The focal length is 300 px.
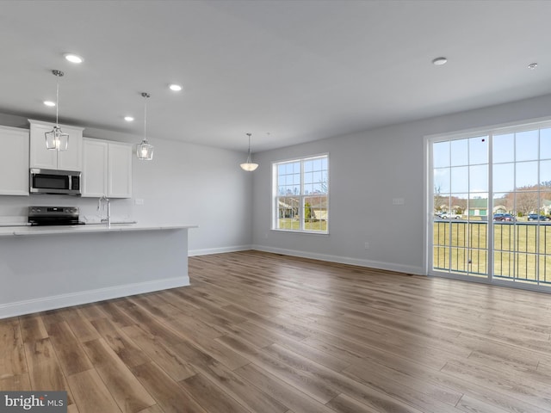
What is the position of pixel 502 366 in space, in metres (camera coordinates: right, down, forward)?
(1.61, 1.13, 2.12)

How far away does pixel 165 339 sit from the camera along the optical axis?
2.55m

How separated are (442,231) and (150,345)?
15.5 feet

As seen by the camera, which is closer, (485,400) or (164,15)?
(485,400)

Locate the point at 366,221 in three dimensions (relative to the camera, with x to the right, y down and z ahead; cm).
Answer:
(179, 30, 589)

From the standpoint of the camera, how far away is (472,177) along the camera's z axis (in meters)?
4.79

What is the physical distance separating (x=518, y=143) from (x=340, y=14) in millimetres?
3712

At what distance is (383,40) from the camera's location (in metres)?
2.73

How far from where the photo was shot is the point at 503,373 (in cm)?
202

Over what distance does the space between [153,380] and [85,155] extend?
467cm

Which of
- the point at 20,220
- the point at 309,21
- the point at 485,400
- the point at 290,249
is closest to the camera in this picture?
the point at 485,400

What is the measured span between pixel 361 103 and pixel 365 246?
2795mm

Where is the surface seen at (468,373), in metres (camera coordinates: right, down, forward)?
(1.30, 1.13, 2.02)

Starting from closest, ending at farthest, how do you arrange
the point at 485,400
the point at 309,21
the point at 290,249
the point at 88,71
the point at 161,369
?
the point at 485,400
the point at 161,369
the point at 309,21
the point at 88,71
the point at 290,249

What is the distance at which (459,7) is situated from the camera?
2268mm

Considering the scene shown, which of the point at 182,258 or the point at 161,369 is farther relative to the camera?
the point at 182,258

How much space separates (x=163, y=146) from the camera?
21.7 feet

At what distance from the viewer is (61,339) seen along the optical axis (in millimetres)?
2551

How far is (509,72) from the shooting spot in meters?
3.36

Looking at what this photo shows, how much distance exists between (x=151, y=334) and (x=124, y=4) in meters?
2.70

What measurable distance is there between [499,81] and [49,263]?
5.63 meters

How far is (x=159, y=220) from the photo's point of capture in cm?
657

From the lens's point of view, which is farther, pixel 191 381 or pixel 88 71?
pixel 88 71
